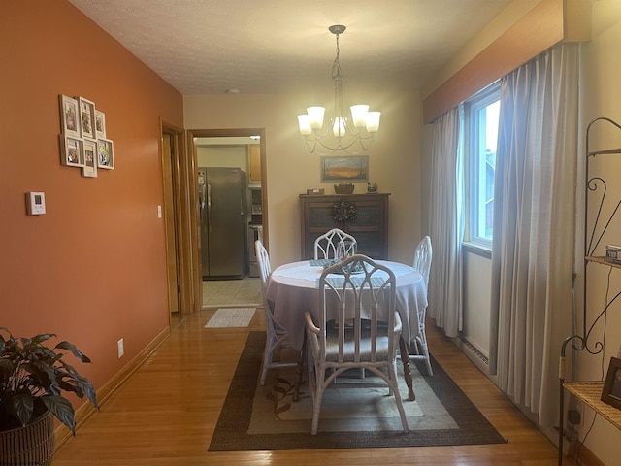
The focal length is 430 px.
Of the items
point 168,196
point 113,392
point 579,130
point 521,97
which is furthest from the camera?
point 168,196

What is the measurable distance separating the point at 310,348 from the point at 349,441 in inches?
21.0

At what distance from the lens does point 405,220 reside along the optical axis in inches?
191

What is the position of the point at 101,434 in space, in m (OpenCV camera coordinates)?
(-1.15, 1.11, 2.37)

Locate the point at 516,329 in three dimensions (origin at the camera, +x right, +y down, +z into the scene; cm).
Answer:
(115, 54, 240)

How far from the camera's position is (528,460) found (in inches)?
81.6

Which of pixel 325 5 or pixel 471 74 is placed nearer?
pixel 325 5

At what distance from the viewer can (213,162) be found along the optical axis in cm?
711

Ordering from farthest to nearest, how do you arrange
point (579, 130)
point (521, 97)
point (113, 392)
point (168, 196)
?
point (168, 196) → point (113, 392) → point (521, 97) → point (579, 130)

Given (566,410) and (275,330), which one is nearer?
(566,410)

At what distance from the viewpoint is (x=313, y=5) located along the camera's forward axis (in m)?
2.58

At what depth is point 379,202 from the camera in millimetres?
4602

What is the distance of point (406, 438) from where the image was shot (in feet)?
7.41

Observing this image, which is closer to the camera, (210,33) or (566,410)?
(566,410)

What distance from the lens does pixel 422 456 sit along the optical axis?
2117mm

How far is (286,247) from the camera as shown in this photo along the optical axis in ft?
16.0

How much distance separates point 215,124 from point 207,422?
325cm

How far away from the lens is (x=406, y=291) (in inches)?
102

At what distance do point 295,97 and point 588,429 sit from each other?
3.92 meters

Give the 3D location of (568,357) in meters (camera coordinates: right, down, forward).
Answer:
(1.24, 0.60, 2.09)

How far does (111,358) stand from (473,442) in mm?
2290

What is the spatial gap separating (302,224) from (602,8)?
125 inches

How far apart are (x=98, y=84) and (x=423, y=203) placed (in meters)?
3.33
